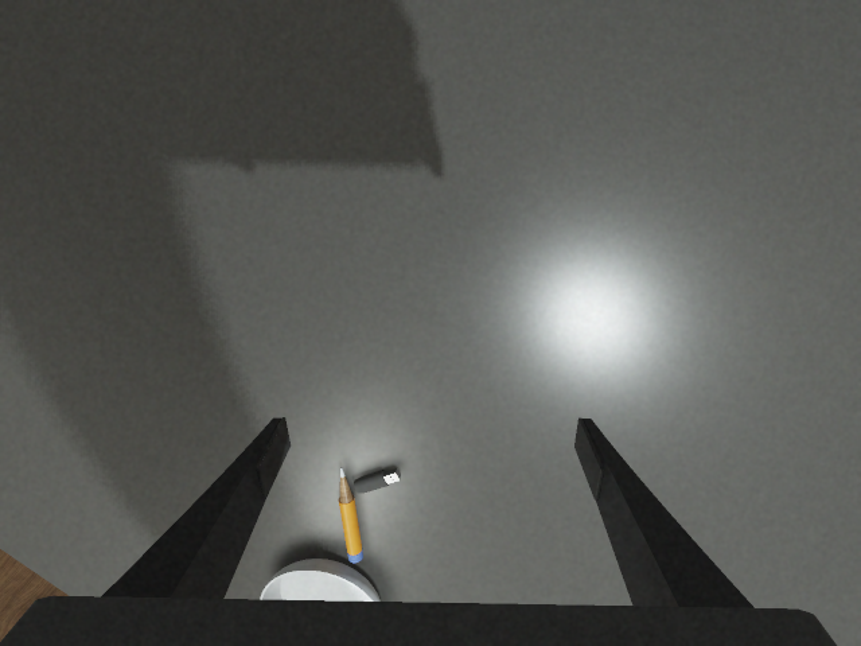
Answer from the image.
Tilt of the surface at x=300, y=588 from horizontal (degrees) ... 0°
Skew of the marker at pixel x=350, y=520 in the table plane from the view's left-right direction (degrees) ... 86°
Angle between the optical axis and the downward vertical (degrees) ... 22°
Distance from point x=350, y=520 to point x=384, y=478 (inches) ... 2.1 inches
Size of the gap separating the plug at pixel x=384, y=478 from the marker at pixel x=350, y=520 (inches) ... 0.2 inches
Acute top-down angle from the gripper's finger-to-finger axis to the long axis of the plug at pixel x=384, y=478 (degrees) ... 24°
